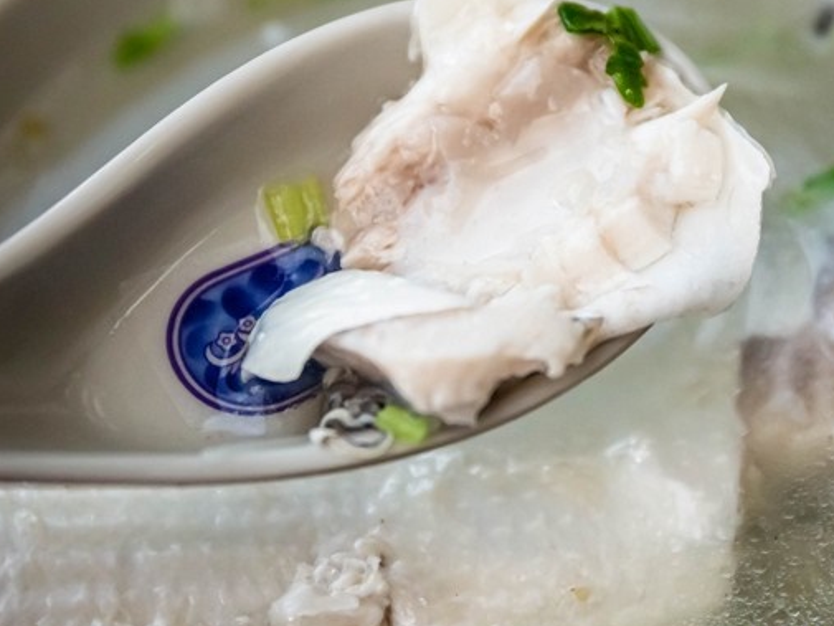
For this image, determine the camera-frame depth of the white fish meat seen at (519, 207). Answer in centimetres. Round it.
18 cm
